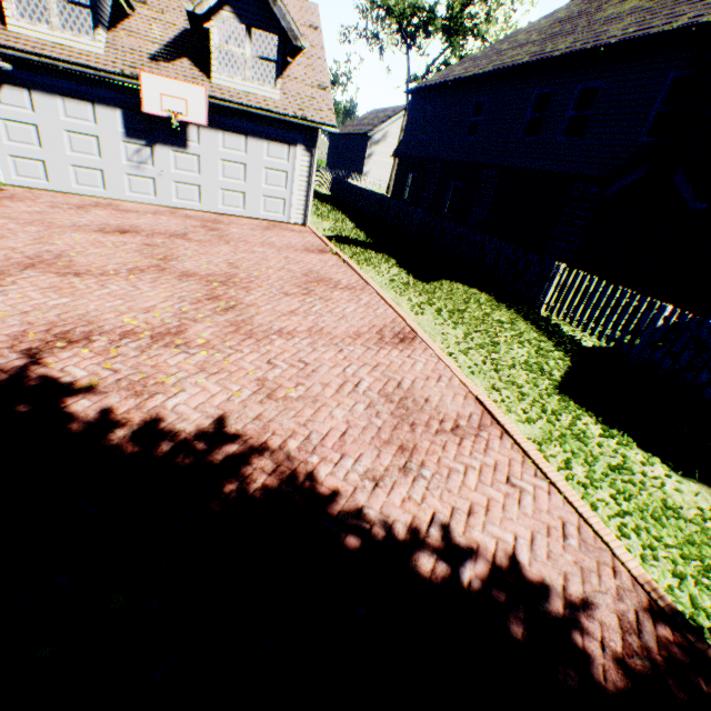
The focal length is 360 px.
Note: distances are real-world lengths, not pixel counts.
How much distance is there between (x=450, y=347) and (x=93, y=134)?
12506mm

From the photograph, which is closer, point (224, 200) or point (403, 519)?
point (403, 519)

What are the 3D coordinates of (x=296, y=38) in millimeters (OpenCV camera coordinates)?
(-1834, -9786, 10969)

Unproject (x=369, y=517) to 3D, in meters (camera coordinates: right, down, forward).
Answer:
(0.14, 1.64, 3.61)

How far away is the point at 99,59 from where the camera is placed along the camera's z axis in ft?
33.2

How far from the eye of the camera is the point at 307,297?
7805 millimetres

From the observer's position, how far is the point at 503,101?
49.1 ft

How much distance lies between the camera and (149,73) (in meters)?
10.2

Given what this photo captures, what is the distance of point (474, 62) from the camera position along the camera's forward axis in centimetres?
1812

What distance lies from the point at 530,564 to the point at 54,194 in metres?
15.2

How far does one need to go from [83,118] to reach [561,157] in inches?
609

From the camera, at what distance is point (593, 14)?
45.3ft

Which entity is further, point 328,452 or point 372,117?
point 372,117

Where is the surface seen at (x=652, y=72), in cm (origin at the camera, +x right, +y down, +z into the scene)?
(823, -783, 984)

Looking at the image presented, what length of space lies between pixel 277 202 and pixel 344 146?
4895 cm

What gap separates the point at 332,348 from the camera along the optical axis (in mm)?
6137

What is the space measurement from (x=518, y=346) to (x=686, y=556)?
4.37 meters

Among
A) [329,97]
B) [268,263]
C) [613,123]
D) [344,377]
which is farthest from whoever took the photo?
[329,97]

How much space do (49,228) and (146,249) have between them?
7.66 feet

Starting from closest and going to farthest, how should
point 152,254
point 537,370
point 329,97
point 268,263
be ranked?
1. point 537,370
2. point 152,254
3. point 268,263
4. point 329,97

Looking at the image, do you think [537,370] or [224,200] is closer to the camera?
[537,370]

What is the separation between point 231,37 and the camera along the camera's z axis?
53.3 feet

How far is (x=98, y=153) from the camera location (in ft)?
36.6
